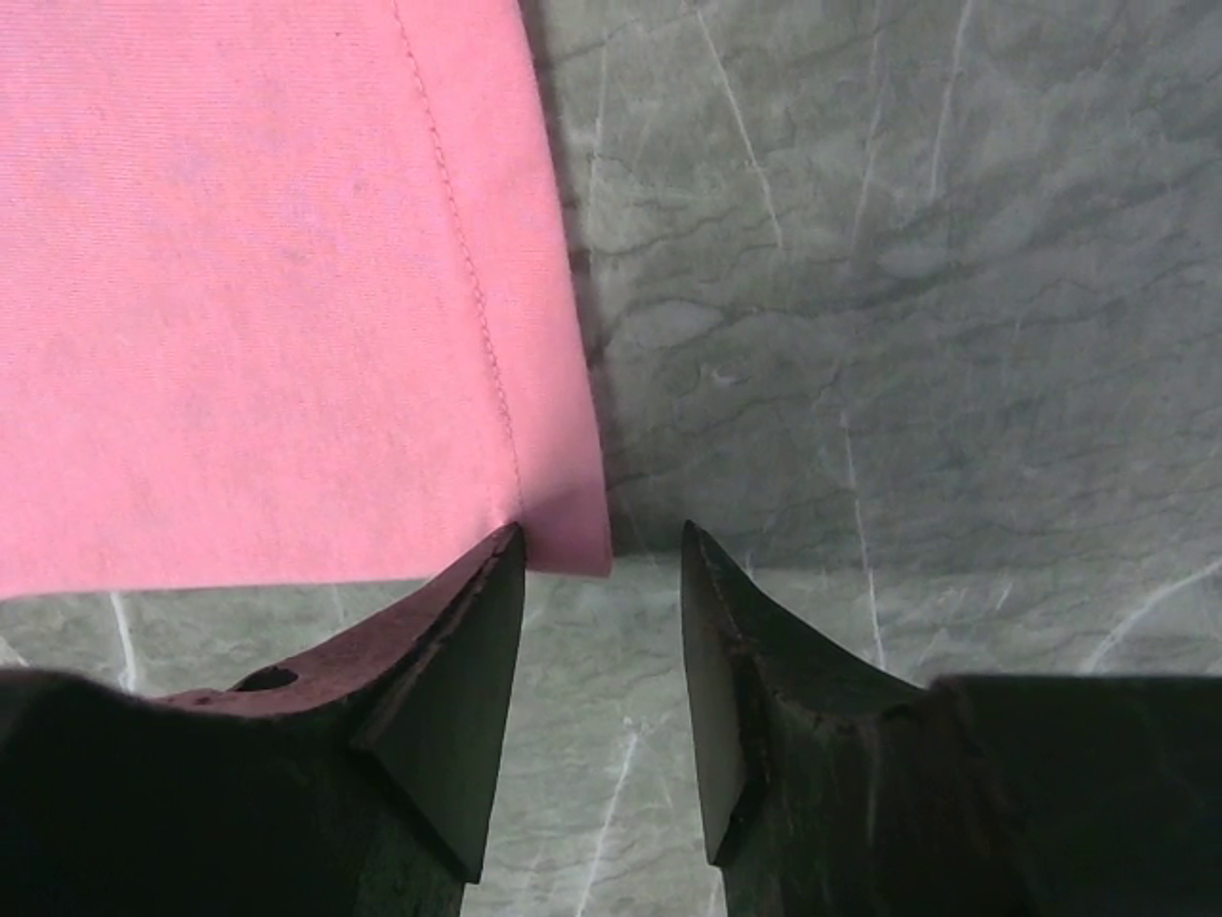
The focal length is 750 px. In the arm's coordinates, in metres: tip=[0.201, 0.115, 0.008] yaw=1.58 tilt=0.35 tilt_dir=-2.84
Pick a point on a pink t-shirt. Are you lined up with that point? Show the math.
Pink t-shirt: pixel (249, 287)
Going straight down, the gripper lands at: (600, 544)
Error right in the picture ≈ -0.060 m
Error up in the picture ≈ 0.052 m
Picture right, in the arm's axes = (cos(yaw), sin(yaw)) = (cos(1.58), sin(1.58)) = (-0.009, 1.000)
Picture up, in the arm's axes = (-sin(yaw), cos(yaw)) = (-1.000, -0.009)
Move = error right × picture right + error up × picture up = -0.060 × (-0.009, 1.000) + 0.052 × (-1.000, -0.009) = (-0.051, -0.060) m
New position = tip + move = (0.201, 0.115) + (-0.051, -0.060) = (0.150, 0.055) m
Length of the move = √((-0.051)² + (-0.060)²) = 0.079 m
Lined up (within 0.02 m)? 0.079 ≥ 0.02, so no
